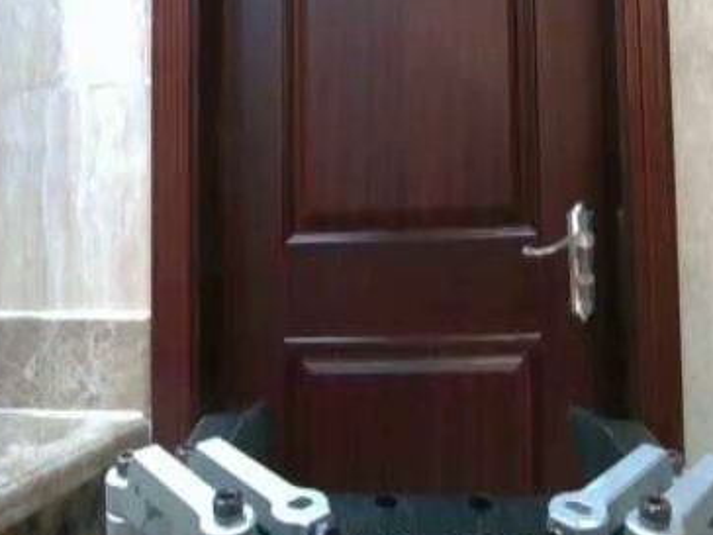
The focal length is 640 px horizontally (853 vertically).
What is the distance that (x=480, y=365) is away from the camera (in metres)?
1.07

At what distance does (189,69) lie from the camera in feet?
3.37

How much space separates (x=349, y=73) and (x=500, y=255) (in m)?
0.36

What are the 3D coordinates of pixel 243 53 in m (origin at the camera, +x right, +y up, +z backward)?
(-0.201, 0.292, -1.137)

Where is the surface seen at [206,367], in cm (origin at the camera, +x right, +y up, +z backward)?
(-24.3, -12.1, -106.0)

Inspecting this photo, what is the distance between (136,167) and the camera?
3.488 feet

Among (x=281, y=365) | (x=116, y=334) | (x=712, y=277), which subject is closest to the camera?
(x=712, y=277)

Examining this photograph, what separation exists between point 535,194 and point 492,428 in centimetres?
30.7

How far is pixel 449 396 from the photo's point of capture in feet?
3.55

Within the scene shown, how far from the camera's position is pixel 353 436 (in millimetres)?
1103

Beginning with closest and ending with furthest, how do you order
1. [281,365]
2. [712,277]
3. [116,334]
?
[712,277], [116,334], [281,365]

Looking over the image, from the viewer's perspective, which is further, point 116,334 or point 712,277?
point 116,334

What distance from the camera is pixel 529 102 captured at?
1.07 meters

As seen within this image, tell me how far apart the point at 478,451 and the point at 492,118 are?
1.407ft

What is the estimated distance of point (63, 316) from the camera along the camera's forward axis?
105.9 centimetres

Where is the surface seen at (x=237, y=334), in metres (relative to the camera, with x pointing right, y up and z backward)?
(-0.205, -0.086, -1.129)

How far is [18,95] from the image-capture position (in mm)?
1101

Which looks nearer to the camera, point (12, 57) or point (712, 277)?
point (712, 277)

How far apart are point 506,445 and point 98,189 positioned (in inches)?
29.84

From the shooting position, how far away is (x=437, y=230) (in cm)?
108.7

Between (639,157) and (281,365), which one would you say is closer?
(639,157)

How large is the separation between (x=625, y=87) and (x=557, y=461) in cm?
47.4

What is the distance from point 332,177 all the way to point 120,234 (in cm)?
36.0
